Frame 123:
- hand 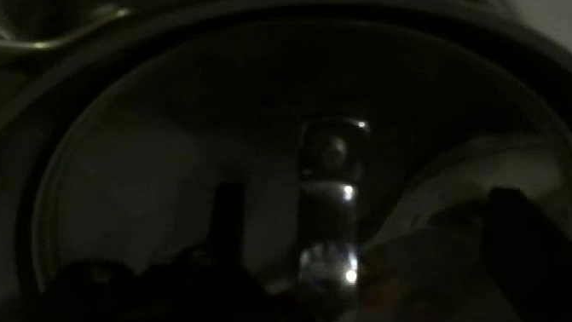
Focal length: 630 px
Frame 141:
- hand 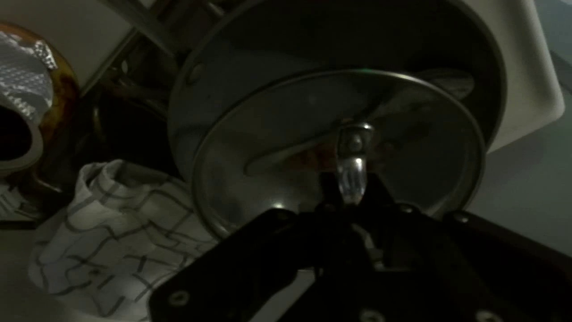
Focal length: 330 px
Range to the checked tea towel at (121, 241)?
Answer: 0.298 meters
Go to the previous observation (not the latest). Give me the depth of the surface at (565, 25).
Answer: 0.219 meters
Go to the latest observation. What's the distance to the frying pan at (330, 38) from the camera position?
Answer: 0.173 meters
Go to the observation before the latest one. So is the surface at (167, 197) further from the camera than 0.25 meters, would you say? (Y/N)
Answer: N
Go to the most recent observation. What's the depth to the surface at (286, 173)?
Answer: 0.199 meters
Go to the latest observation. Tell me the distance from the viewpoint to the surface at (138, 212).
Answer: 0.285 meters
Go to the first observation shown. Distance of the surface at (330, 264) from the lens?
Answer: 0.148 meters
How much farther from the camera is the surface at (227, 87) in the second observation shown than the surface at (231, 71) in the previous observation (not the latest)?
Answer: 0.040 meters
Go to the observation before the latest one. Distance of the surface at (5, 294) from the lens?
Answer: 0.181 meters
